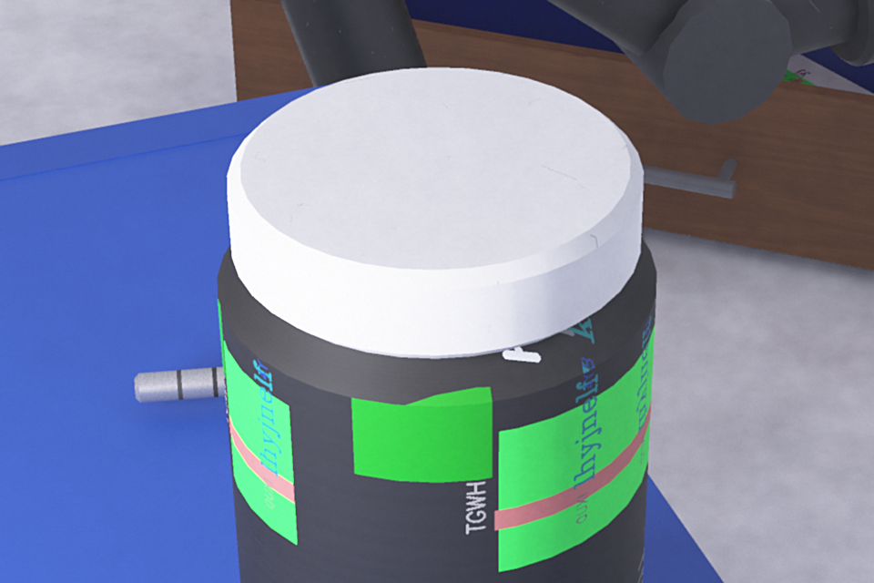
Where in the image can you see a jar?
(438,336)

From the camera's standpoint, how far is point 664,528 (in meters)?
0.468

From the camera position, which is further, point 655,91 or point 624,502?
point 655,91

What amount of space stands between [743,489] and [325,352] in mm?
1004

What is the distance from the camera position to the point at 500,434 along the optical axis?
1.096ft

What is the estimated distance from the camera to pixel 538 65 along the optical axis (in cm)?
148.5

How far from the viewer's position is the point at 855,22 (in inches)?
41.75

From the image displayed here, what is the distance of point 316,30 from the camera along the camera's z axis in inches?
37.95

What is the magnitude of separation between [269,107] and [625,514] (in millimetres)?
271

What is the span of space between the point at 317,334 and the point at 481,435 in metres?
0.027

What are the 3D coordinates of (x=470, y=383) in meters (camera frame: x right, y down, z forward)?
(0.005, 0.013, 0.331)

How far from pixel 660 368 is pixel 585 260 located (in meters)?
1.090

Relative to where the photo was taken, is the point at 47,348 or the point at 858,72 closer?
the point at 47,348

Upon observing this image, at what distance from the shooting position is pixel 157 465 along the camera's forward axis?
487 millimetres

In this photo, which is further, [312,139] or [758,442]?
[758,442]

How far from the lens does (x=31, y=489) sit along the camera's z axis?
48.1 centimetres

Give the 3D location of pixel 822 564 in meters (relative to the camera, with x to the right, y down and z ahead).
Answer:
(0.208, 0.147, 1.262)

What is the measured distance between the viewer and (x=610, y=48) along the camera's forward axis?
1.712 meters
